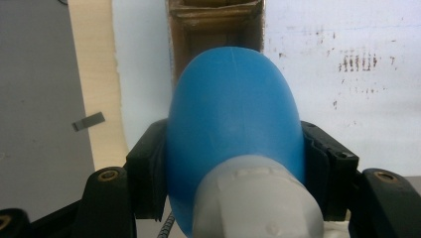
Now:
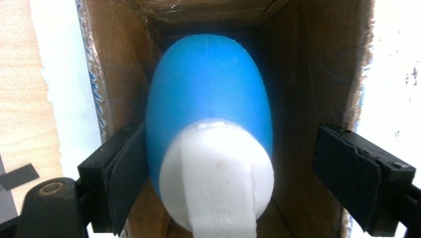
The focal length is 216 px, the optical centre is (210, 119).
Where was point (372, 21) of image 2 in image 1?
[261, 35]
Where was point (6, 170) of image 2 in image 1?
[86, 114]
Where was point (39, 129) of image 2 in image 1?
[108, 90]
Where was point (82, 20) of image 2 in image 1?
[167, 32]
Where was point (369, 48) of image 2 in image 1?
[261, 43]
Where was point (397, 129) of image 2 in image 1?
[333, 99]
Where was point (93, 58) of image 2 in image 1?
[169, 44]
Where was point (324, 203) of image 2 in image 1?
hidden
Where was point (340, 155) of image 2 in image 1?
on the gripper
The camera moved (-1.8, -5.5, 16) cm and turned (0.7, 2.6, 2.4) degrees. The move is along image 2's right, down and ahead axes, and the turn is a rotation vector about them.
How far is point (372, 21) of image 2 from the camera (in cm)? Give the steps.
Same point in image 1: (261, 35)
Lens distortion: small
Without the rotation = (261, 35) rotated by (-0.7, -2.6, -2.4) degrees = (247, 37)
Parallax in x = 247 − 372 = -125 px
Pixels from centre = 247 − 210 = 37 px
Depth = (focal length × move right − pixels from centre × move ahead) / parallax = (216 × (-1.8) − 37 × 16) / (-125) = (-388.8 − 592) / (-125) = -980.8 / (-125) = 7.8 cm
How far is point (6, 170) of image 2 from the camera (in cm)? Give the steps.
Same point in image 1: (86, 114)
Lens distortion: small
Without the rotation = (86, 114) rotated by (-0.7, -2.6, -2.4) degrees = (73, 122)
Parallax in x = 73 − 6 = 67 px
Pixels from centre = 73 − 210 = -137 px
Depth = (focal length × move right − pixels from centre × move ahead) / parallax = (216 × (-1.8) − (-137) × 16) / 67 = (-388.8 − (-2192)) / 67 = 1803.2 / 67 = 26.9 cm
